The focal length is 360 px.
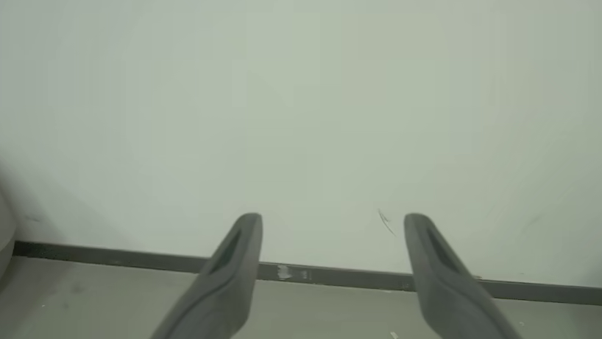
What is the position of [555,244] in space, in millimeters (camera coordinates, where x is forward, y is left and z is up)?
(607, -462, -137)

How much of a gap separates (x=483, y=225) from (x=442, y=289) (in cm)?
61.9

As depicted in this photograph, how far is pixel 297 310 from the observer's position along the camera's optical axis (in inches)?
27.08

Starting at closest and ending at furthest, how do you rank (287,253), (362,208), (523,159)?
(523,159) < (362,208) < (287,253)

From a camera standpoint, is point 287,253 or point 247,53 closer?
point 247,53

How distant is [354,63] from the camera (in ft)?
1.714

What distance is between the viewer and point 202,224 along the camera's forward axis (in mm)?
742

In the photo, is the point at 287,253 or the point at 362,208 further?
the point at 287,253

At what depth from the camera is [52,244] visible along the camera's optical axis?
857 mm

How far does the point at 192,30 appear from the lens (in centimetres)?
54.8

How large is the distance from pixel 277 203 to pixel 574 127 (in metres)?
0.501

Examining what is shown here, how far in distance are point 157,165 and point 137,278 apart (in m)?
0.258

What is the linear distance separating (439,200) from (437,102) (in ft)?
0.591

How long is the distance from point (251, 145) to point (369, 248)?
299 millimetres

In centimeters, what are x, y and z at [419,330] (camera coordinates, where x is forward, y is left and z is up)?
(62.9, -21.4, -29.1)

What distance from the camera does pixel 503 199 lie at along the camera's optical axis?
0.582 metres

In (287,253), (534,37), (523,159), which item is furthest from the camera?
(287,253)

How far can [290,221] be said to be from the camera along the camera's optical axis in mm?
695

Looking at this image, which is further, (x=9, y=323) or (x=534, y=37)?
(x=9, y=323)

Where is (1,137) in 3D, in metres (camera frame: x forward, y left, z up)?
(0.725, 0.564, 0.060)

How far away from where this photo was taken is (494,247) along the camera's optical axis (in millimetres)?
637

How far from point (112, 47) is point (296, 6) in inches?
11.79

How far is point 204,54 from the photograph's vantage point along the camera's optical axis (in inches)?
22.18
